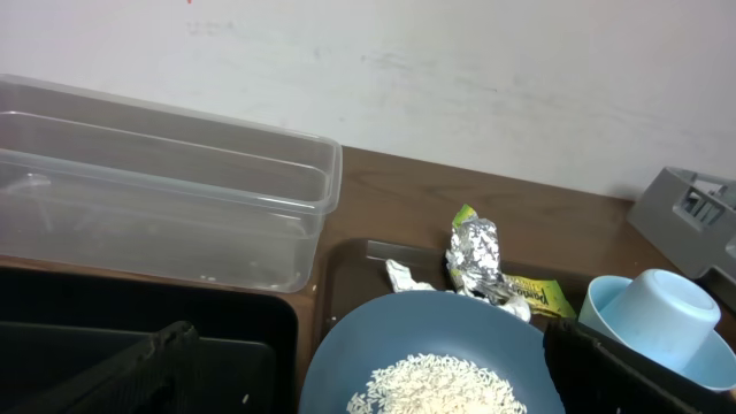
Measured along the approach axis, the fingertips are short of the light-blue bowl seen at (708, 369) by 14.6 cm.
In its own frame, the gripper should go toward the light-blue bowl seen at (708, 369) by 27.9 cm to the right and 18.2 cm down.
